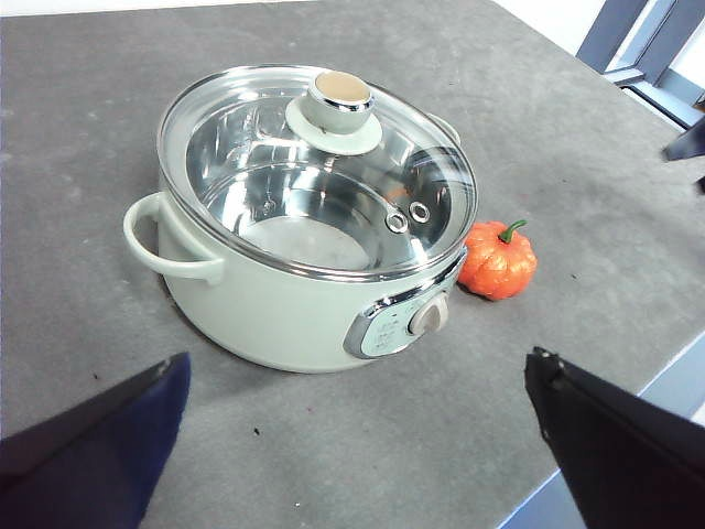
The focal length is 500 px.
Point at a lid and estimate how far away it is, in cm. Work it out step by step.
Position in the image: (332, 138)
Edge pixels: (157, 138), (475, 206)
Size in the image = √((475 − 157)² + (206 − 138)²) = 325 px
True size ≈ 24.2 cm
Distance from the camera = focal length × true size / size in the image = 500 × 24.2 / 325 = 37.2 cm
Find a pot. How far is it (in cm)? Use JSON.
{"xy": [314, 206], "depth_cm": 50.9}
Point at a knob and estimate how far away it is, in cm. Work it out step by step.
Position in the image: (432, 316)
Edge pixels: (411, 333), (447, 304)
Size in the image = √((447 − 411)² + (333 − 304)²) = 46 px
True size ≈ 3.4 cm
Distance from the camera = focal length × true size / size in the image = 500 × 3.4 / 46 = 37.0 cm
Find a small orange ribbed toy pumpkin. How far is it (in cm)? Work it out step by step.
Position in the image: (498, 270)
Edge pixels: (497, 222), (497, 299)
Size in the image = 299 − 222 = 77 px
True size ≈ 8.1 cm
Distance from the camera = focal length × true size / size in the image = 500 × 8.1 / 77 = 52.6 cm
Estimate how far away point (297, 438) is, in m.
0.378
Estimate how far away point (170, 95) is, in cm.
61.1
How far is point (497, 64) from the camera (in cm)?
90.2
